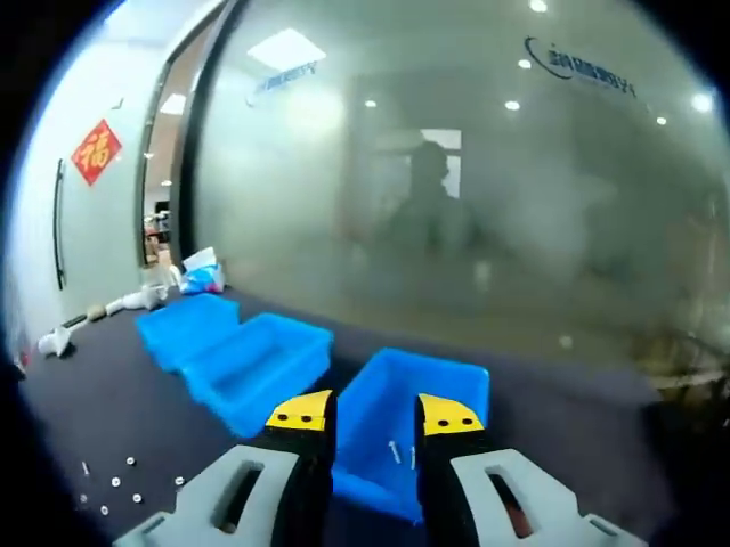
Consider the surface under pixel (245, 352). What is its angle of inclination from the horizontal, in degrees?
around 74°
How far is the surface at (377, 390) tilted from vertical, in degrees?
around 23°
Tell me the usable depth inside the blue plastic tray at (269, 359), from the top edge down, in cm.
around 5 centimeters
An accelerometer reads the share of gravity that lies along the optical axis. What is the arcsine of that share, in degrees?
around 14°
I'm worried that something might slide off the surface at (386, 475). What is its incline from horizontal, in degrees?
around 1°
